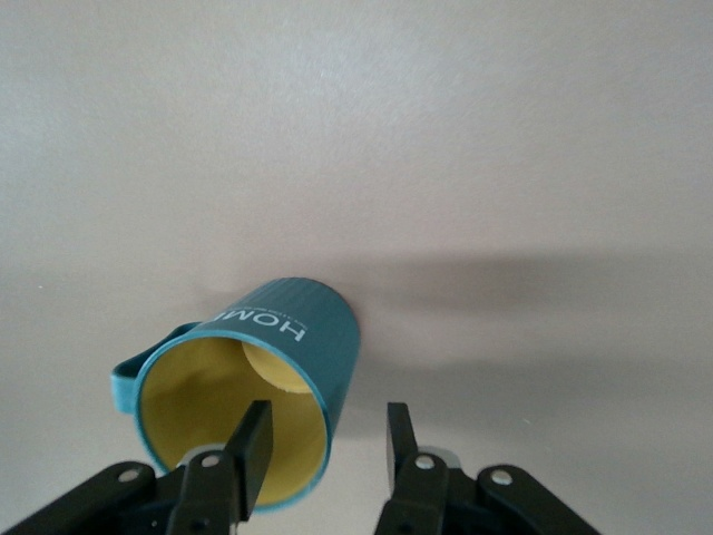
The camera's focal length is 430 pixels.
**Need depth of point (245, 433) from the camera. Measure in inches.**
About 5.3 in.

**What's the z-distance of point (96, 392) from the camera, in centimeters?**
About 29.3 cm.

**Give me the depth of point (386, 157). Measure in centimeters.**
About 22.8 cm.

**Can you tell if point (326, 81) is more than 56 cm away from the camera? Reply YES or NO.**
NO.

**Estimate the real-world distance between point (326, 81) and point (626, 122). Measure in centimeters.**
About 15.0 cm.

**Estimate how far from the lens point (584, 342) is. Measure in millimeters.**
About 234 mm.

